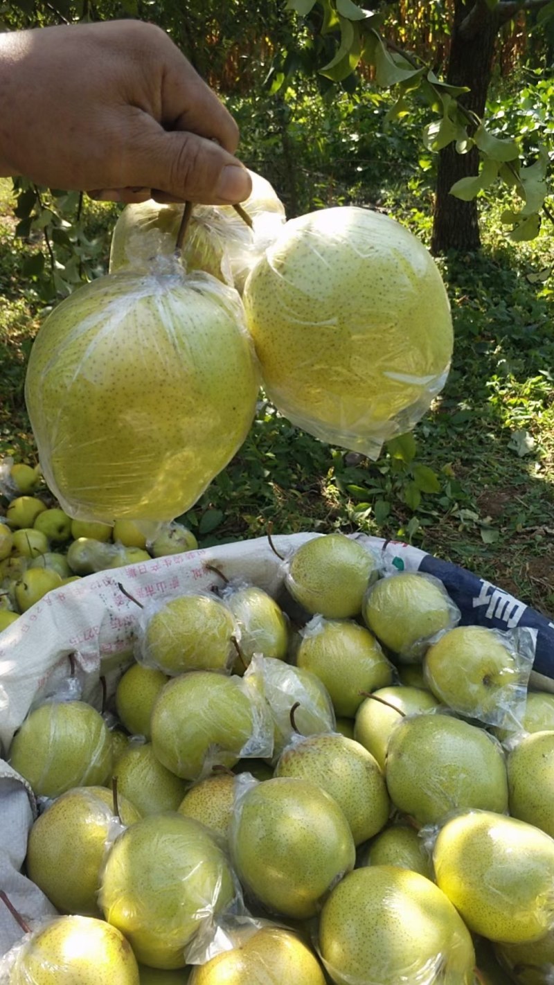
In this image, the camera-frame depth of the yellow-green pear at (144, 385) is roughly 16.6 inches.
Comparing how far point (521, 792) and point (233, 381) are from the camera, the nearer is point (233, 381).
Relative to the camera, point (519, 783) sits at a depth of 23.9 inches.
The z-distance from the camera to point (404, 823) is 24.3 inches.
